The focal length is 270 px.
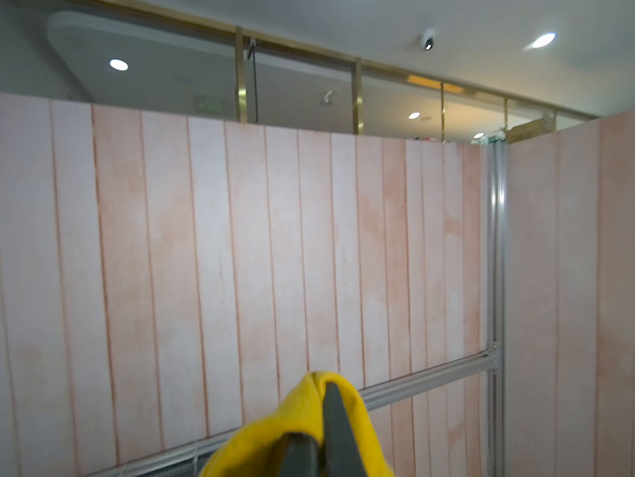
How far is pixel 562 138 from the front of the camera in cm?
60.8

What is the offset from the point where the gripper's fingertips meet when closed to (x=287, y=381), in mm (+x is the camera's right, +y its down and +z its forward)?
(-64, 230, 468)

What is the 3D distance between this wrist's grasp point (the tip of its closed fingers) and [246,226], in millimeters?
465

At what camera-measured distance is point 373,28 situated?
5.830 feet

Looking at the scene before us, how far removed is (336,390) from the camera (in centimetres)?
8.7

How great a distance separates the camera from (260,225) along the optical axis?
541mm

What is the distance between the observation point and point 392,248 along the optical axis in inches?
25.83

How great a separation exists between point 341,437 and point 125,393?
55.3 cm

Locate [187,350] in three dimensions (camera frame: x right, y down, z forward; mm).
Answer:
(-240, 194, 492)

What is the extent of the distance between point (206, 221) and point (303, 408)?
0.48 m

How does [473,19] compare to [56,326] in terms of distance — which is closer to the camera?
[56,326]

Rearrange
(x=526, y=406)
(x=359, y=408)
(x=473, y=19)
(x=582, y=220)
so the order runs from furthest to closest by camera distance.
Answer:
(x=473, y=19) → (x=526, y=406) → (x=582, y=220) → (x=359, y=408)

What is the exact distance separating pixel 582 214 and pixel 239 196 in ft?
2.43

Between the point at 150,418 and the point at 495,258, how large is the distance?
87.4 cm

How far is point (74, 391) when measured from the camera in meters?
0.43

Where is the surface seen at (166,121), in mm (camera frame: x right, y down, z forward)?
(-266, -192, 475)

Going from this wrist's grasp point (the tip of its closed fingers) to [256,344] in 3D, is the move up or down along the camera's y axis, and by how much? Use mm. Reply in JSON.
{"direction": "down", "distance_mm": 148}

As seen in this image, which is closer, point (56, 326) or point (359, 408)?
point (359, 408)

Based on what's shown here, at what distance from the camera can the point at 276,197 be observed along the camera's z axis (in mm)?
552

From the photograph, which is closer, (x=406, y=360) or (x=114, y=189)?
(x=114, y=189)

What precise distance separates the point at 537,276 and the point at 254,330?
27.61 inches

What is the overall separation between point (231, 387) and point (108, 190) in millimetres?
396

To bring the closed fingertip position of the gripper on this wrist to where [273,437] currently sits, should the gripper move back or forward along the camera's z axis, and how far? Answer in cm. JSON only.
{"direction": "back", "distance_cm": 2.0}

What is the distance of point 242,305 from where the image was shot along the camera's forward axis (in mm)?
528

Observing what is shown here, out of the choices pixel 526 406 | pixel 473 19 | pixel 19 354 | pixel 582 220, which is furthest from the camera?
pixel 473 19

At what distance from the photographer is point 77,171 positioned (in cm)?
43.1

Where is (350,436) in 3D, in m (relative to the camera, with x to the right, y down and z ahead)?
(0.009, 0.048, 0.068)
